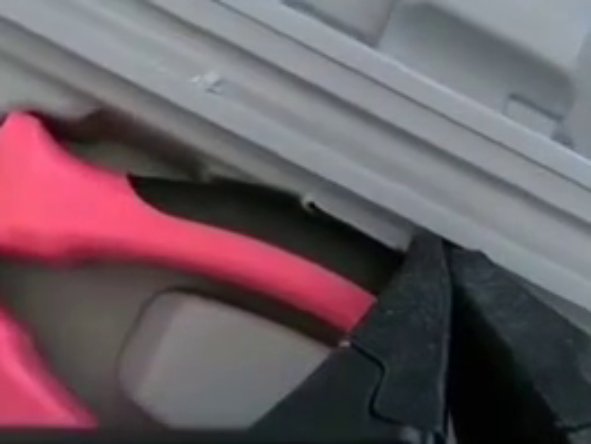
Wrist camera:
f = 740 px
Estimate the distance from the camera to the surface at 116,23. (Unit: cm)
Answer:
Approx. 10.4 centimeters
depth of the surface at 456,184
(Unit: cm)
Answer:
Approx. 10.7 centimeters
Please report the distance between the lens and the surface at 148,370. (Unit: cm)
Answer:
Approx. 10.8 centimeters
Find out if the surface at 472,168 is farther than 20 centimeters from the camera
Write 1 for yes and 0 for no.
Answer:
0
